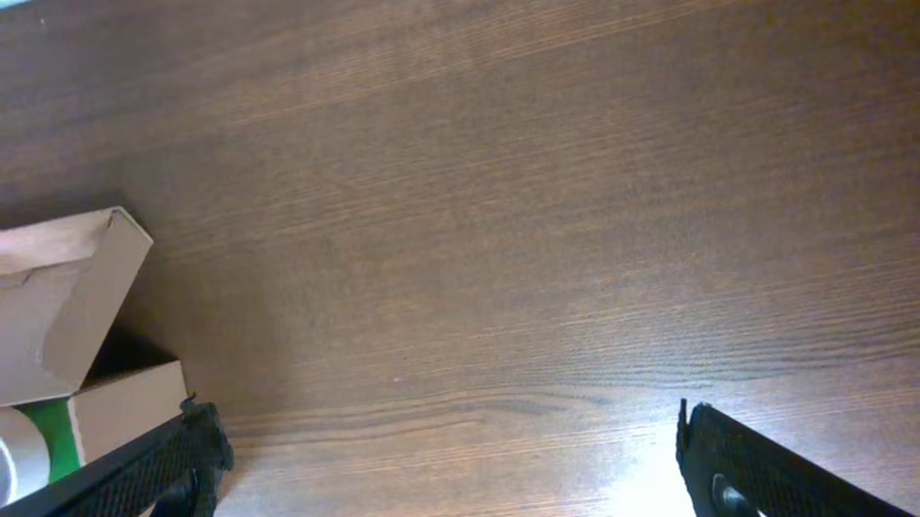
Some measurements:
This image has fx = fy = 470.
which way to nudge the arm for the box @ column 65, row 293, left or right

Left.

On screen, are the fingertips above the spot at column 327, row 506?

Yes.

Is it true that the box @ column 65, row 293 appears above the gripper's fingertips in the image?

Yes.

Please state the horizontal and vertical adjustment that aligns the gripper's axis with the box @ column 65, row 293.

29.3 cm left; 9.7 cm down.

